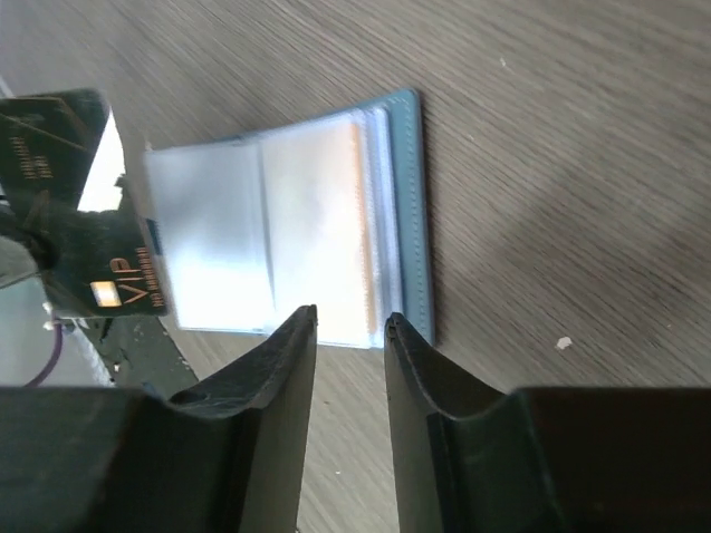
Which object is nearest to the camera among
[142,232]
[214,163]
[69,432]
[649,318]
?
[69,432]

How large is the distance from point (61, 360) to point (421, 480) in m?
0.51

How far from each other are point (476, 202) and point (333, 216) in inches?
2.27

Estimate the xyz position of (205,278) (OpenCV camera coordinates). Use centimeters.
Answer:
(-7.6, 0.6, 22.2)

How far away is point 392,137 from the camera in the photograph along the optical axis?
0.17 m

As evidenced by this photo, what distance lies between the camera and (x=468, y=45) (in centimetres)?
14.9

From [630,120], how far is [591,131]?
10mm

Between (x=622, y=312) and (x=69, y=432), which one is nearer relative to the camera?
(x=69, y=432)

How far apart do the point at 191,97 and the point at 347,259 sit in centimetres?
15.2

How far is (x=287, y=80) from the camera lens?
20.4 centimetres

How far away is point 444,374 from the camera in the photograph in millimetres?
89

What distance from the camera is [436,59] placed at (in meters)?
0.16

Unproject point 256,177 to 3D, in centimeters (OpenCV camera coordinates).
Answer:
(-4.7, -4.2, 20.8)

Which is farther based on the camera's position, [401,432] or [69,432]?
[401,432]

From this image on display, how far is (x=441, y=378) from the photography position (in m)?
0.09

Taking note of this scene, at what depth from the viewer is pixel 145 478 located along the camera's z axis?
0.04 m

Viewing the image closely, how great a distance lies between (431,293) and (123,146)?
0.857ft

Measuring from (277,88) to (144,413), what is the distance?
0.20m

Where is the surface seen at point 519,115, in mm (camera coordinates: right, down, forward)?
(53, -49, 142)

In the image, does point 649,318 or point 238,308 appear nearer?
point 649,318

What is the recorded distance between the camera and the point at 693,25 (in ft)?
0.37

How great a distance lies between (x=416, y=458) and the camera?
0.07 meters

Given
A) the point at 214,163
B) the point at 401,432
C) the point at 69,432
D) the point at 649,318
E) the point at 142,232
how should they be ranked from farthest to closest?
the point at 214,163, the point at 142,232, the point at 649,318, the point at 401,432, the point at 69,432
